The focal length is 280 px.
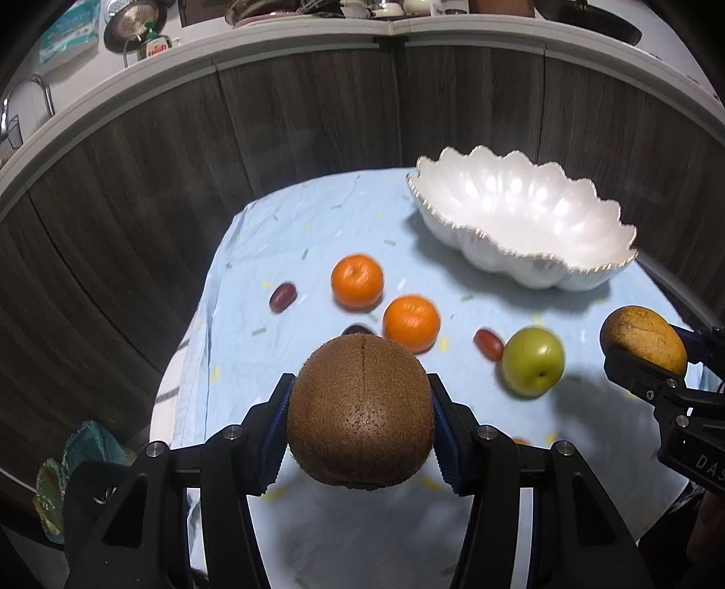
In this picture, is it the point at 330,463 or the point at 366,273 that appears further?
the point at 366,273

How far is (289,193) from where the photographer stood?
43.9 centimetres

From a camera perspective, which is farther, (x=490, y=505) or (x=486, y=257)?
(x=486, y=257)

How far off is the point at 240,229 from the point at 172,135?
234mm

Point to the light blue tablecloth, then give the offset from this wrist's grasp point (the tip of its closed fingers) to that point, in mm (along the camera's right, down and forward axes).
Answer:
(290, 236), offset (-89, -128, 215)

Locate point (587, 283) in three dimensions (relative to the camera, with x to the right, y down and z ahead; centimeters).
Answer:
(20.0, -2.1, 18.4)

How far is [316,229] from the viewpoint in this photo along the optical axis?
350 mm

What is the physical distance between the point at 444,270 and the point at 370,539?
24.6cm

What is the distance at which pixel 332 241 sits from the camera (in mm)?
328

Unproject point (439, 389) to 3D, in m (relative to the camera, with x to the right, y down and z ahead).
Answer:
(0.030, 0.031, 0.098)

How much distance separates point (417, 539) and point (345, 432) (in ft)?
0.387

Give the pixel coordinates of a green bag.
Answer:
[93, 444]

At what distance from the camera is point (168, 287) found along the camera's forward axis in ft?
1.553

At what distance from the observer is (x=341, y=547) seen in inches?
4.79

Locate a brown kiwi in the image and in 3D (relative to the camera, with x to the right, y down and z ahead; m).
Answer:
[360,410], at (0.000, 0.030, 0.078)

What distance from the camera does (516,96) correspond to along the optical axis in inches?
14.47

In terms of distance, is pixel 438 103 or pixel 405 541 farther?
pixel 438 103

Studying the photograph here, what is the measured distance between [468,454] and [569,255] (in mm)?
310

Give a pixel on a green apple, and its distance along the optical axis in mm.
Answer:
(534, 361), 153 mm

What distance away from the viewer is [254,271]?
0.301 m

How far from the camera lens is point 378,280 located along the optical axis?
23.6cm
